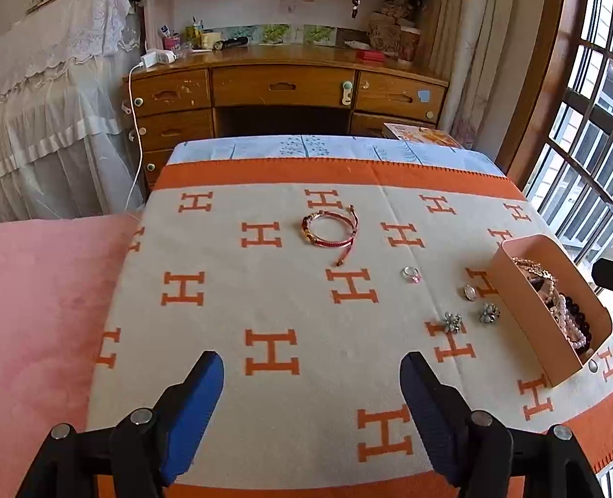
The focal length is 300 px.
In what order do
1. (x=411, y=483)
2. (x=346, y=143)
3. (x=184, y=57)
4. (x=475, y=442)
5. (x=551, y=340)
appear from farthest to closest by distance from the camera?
(x=184, y=57) > (x=346, y=143) > (x=551, y=340) > (x=411, y=483) > (x=475, y=442)

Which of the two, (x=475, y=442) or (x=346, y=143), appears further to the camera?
(x=346, y=143)

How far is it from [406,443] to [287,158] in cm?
43.1

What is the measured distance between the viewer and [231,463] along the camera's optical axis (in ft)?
0.590

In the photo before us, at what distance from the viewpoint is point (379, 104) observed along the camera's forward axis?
3.215 feet

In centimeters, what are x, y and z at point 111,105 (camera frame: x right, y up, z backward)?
(-76.1, 59.0, -91.9)

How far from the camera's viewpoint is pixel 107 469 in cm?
5.2

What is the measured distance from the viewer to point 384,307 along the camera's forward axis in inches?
11.41

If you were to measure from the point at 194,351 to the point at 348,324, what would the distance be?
0.144 m

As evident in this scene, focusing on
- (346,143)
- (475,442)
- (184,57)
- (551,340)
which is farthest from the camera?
(184,57)

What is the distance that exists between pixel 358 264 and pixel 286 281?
0.269ft

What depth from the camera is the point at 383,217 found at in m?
0.390

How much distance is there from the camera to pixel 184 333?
25.6 centimetres

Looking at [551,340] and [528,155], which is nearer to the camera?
[551,340]

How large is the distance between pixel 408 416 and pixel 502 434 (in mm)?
182

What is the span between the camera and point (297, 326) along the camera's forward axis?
0.270 m

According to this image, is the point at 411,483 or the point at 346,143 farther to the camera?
the point at 346,143

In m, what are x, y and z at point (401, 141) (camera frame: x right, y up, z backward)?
(0.192, 0.223, -0.576)

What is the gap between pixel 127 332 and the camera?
25.1 centimetres

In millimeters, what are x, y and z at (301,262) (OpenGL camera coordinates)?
(-5, -15, -326)

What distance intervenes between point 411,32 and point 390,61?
16.2 centimetres

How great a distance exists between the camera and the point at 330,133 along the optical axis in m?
1.113

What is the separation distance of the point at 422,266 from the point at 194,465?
0.306m
